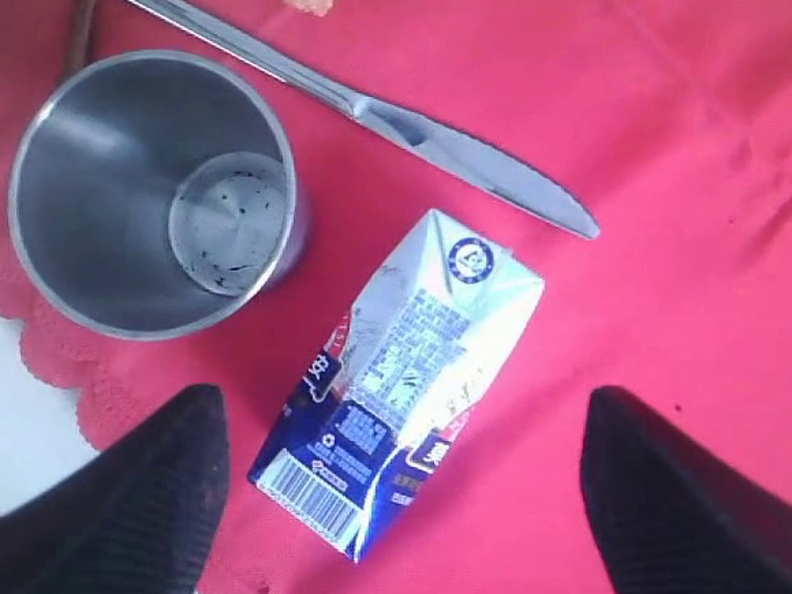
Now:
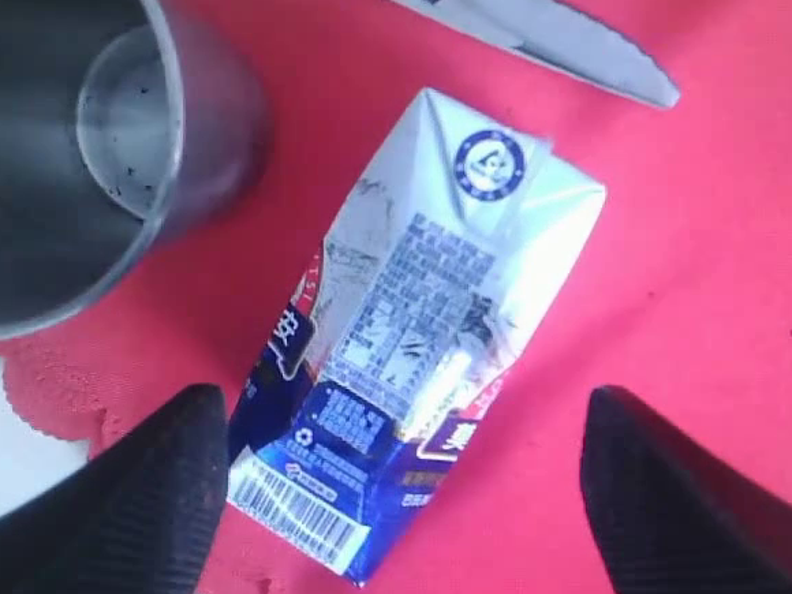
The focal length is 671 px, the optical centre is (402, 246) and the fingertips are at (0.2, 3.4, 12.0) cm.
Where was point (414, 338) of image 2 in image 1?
[412, 373]
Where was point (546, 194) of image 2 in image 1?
[506, 282]
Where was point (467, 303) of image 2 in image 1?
[450, 351]
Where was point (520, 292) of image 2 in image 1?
[486, 347]
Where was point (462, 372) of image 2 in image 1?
[443, 400]
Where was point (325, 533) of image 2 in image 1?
[335, 516]
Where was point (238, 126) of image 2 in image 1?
[304, 221]
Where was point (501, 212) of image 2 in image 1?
[477, 291]
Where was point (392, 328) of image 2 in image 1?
[398, 365]
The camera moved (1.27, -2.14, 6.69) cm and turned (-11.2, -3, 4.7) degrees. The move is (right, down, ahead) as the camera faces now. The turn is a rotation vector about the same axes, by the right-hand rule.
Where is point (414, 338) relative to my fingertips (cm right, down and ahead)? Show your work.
Same point in image 1: (412, 373)
Lens distortion: small
Without the rotation = (412, 373) rotated by (11.2, 3, -4.7) degrees = (452, 238)
Parallax in y = 238 - 338 = -100 px
Pixels from centre = 238 - 246 = -8 px
Depth = (focal length · move down - pixels from centre · move ahead) / parallax = (671 · (-2.14) - (-8) · 6.69) / (-100) = (-1435.94 - (-53.52)) / (-100) = -1382.42 / (-100) = 13.8 cm
Right of the camera = (x - centre x) · depth / focal length = (414 - 402) · 13.8 / 671 = 0.2 cm
Down from the camera = (y - centre y) · depth / focal length = (338 - 246) · 13.8 / 671 = 1.9 cm
From the fingertips = (right, down, depth) - fingertips = (0.2, 1.9, 13.8) - (0.2, 3.4, 12.0) = (0.0, -1.5, 1.8) cm
If I closed now, would that point be between the fingertips? no
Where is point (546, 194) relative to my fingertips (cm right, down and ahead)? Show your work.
Same point in image 1: (506, 282)
Lens distortion: small
Without the rotation = (506, 282) rotated by (11.2, 3, -4.7) degrees = (541, 140)
Parallax in y = 140 - 194 = -54 px
Pixels from centre = 140 - 246 = -106 px
Depth = (focal length · move down - pixels from centre · move ahead) / parallax = (671 · (-2.14) - (-106) · 6.69) / (-54) = (-1435.94 - (-709.14)) / (-54) = -726.8 / (-54) = 13.5 cm
Right of the camera = (x - centre x) · depth / focal length = (546 - 402) · 13.5 / 671 = 2.9 cm
Down from the camera = (y - centre y) · depth / focal length = (194 - 246) · 13.5 / 671 = -1.0 cm
From the fingertips = (right, down, depth) - fingertips = (2.9, -1.0, 13.5) - (0.2, 3.4, 12.0) = (2.7, -4.4, 1.5) cm
If I closed now, would that point be between the fingertips? no
